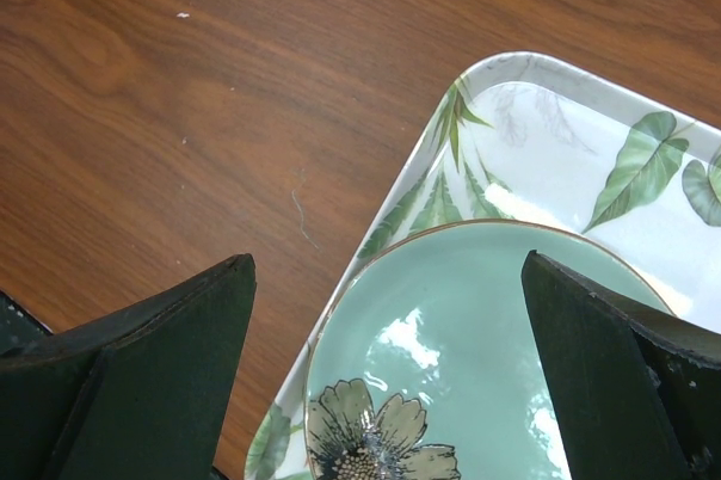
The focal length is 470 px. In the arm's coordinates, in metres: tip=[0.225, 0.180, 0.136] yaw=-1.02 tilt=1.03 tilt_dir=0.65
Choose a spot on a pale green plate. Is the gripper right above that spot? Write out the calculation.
Pale green plate: pixel (425, 389)
Spot straight below the gripper: (423, 268)
Error right in the picture ≈ -0.001 m
Error up in the picture ≈ -0.065 m
Picture right, in the arm's axes = (cos(yaw), sin(yaw)) = (cos(-1.02), sin(-1.02)) = (0.523, -0.852)
Picture up, in the arm's axes = (-sin(yaw), cos(yaw)) = (0.852, 0.523)
Move = error right · picture right + error up · picture up = -0.001 · (0.523, -0.852) + (-0.065) · (0.852, 0.523) = (-0.056, -0.033) m
Goal = tip + move = (0.225, 0.180) + (-0.056, -0.033) = (0.169, 0.147) m
Distance to move = √((-0.056)² + (-0.033)²) = 0.065 m
Lined up (within 0.02 m)? 0.065 ≥ 0.02, so no
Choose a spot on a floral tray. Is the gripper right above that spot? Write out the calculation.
Floral tray: pixel (531, 139)
Spot straight below the gripper: (423, 268)
Error right in the picture ≈ 0.060 m
Error up in the picture ≈ 0.071 m
Picture right, in the arm's axes = (cos(yaw), sin(yaw)) = (cos(-1.02), sin(-1.02)) = (0.523, -0.852)
Picture up, in the arm's axes = (-sin(yaw), cos(yaw)) = (0.852, 0.523)
Move = error right · picture right + error up · picture up = 0.060 · (0.523, -0.852) + 0.071 · (0.852, 0.523) = (0.092, -0.014) m
Goal = tip + move = (0.225, 0.180) + (0.092, -0.014) = (0.317, 0.166) m
Distance to move = √(0.092² + (-0.014)²) = 0.093 m
Lined up (within 0.02 m)? 0.093 ≥ 0.02, so no
